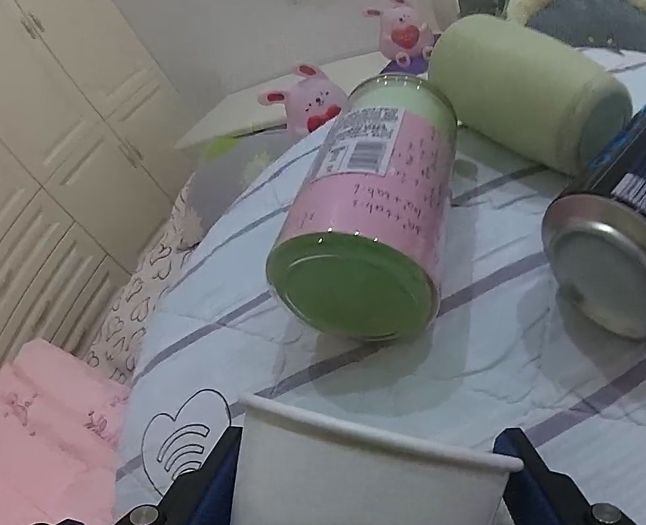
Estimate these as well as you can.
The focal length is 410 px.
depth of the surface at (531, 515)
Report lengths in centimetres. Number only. 7.2
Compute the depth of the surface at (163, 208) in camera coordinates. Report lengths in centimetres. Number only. 185.7
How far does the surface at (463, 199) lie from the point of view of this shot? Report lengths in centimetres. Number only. 21.0
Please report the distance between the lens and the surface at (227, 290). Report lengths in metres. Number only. 0.245
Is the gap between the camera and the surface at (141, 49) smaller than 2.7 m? Yes.
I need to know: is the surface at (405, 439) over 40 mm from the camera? Yes.
